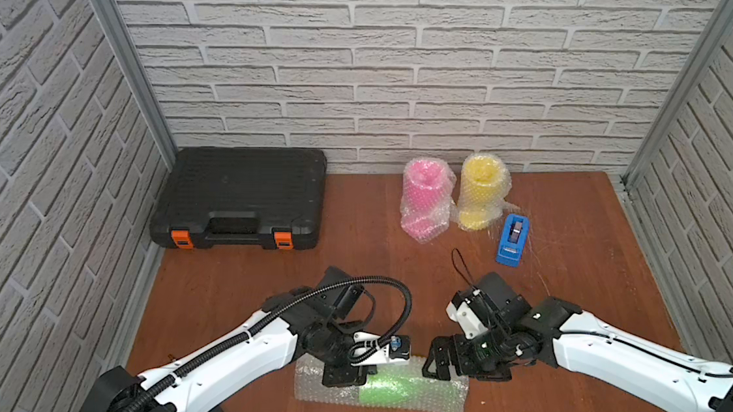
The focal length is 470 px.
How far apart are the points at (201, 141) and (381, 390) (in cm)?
76.9
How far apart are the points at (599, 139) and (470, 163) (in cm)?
39.4
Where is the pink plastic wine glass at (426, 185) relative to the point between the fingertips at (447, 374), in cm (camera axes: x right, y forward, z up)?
-2.1, 15.6, 34.2
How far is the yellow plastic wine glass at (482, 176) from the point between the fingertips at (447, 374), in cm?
44.9
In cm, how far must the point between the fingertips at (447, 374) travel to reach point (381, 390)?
11.7
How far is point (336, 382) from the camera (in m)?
0.73
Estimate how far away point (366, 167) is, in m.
1.25
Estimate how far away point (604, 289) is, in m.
1.02
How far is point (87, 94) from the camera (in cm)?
87.4
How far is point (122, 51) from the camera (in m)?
0.96
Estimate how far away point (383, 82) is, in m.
1.06
